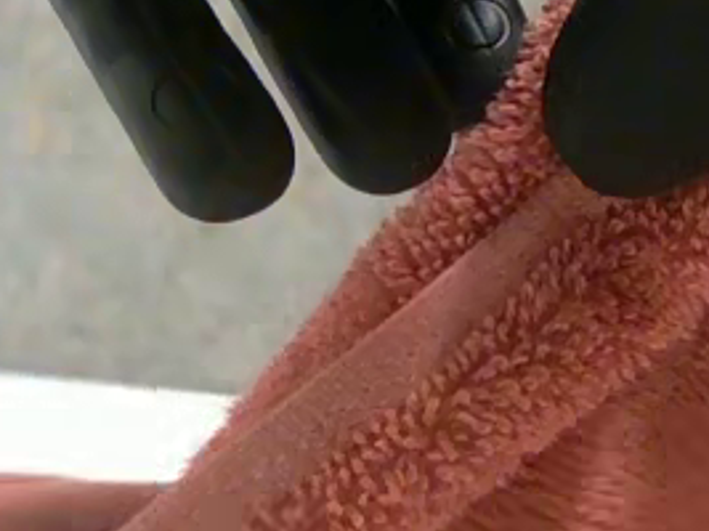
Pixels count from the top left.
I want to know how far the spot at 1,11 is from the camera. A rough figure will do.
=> approximately 62 centimetres
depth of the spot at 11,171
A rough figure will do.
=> approximately 63 centimetres
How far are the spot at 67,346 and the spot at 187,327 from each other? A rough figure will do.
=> approximately 7 centimetres
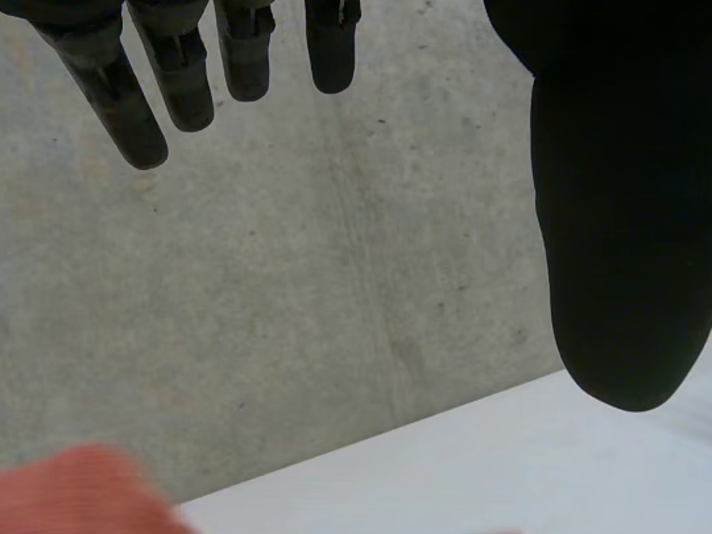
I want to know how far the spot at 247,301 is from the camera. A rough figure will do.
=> approximately 68 centimetres
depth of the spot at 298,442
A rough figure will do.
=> approximately 70 centimetres
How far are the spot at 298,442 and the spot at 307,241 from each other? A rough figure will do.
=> approximately 27 centimetres
